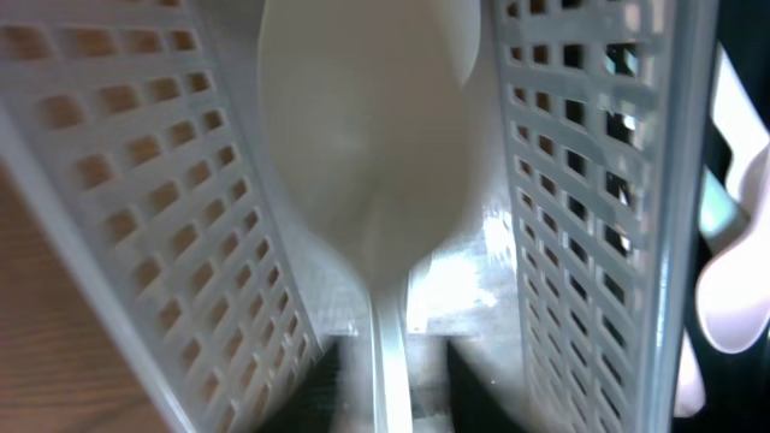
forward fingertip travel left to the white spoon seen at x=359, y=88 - 8 cm.
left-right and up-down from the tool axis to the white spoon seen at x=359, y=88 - Left: 1 cm / up: 5 cm.
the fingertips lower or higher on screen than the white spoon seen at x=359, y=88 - Lower.
